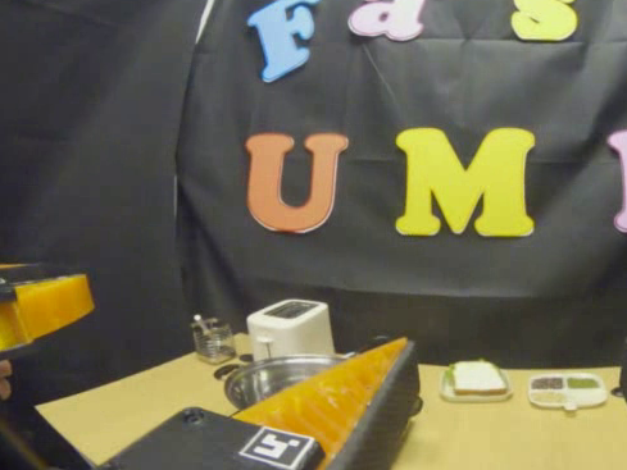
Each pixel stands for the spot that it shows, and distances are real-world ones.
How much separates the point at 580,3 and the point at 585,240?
2.717ft

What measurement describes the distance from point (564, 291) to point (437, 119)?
0.62 meters

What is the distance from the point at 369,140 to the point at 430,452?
875 mm

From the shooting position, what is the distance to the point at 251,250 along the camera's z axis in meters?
1.24

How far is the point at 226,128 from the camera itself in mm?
1260

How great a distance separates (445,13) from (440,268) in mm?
836

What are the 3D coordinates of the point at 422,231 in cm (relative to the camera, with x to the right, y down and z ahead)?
(28.4, -1.1, 105.3)

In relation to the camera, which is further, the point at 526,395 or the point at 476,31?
the point at 476,31

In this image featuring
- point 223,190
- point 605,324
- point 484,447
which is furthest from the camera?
point 223,190

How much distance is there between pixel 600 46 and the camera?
0.82 metres

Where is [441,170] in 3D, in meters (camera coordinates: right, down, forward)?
(0.332, -0.190, 1.029)

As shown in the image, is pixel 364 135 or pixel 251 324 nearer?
pixel 251 324

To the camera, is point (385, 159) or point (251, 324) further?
point (385, 159)

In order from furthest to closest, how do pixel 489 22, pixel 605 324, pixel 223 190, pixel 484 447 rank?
pixel 223 190 → pixel 489 22 → pixel 605 324 → pixel 484 447

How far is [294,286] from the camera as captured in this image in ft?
3.92

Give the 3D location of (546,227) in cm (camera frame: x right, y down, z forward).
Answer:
(57.5, -1.4, 90.8)

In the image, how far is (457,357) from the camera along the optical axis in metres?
1.02

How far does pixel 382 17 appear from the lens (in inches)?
42.47

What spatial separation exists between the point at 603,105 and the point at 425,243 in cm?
63.9

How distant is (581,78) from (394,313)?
89.4cm

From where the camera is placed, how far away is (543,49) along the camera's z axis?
892 millimetres

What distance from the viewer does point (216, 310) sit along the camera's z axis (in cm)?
132.6

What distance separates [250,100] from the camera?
4.050 ft
